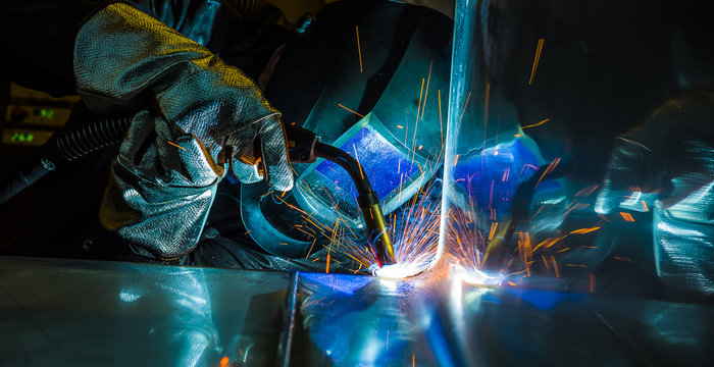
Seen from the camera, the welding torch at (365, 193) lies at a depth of 44 centimetres.
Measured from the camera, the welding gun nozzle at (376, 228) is 42 centimetres away.
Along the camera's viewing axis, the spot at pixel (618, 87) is 27 centimetres out.
